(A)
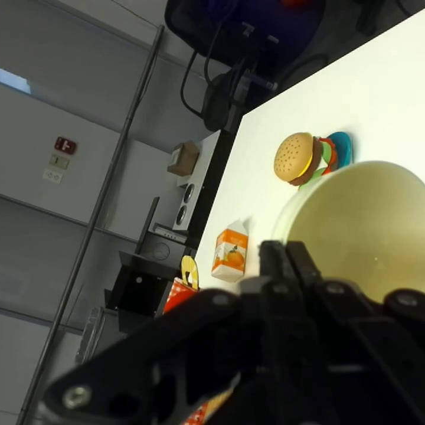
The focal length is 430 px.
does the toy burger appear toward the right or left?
Right.

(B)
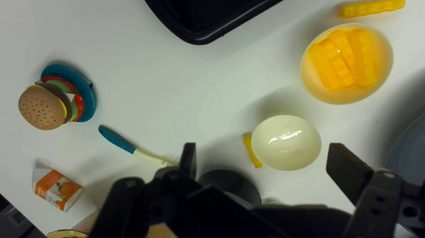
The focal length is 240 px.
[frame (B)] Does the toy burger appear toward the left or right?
Left.

